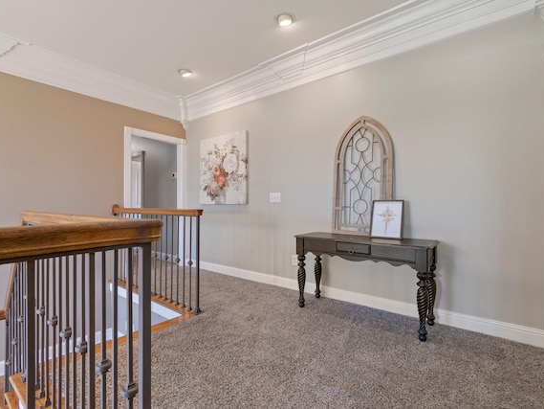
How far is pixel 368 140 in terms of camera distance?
2587 millimetres

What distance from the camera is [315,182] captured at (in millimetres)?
2929

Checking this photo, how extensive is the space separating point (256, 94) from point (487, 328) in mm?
3253

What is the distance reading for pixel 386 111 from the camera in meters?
2.49

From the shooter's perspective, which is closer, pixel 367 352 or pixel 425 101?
pixel 367 352

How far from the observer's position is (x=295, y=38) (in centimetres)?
267

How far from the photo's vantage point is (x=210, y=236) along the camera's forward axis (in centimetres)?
403

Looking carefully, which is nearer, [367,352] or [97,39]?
[367,352]

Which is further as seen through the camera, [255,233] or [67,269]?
[255,233]

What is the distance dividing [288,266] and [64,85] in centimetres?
325

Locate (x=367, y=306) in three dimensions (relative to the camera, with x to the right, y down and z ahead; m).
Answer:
(0.89, 0.95, 2.56)

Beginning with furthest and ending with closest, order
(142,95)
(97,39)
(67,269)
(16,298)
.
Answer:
(142,95)
(97,39)
(16,298)
(67,269)

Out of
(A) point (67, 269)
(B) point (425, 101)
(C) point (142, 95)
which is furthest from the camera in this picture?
(C) point (142, 95)

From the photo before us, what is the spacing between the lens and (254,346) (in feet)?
6.31

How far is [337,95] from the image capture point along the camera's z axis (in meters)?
2.80

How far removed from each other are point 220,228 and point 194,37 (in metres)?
2.27

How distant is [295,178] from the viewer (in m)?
3.10

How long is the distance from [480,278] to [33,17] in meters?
4.22

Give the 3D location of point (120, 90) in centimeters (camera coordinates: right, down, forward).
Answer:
(-194, -147, 366)

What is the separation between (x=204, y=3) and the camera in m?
2.21

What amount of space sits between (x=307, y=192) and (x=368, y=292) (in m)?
1.17

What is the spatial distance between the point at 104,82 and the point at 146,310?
12.1ft

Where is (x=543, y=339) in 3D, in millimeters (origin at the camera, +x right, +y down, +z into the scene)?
(1847, 916, 1831)
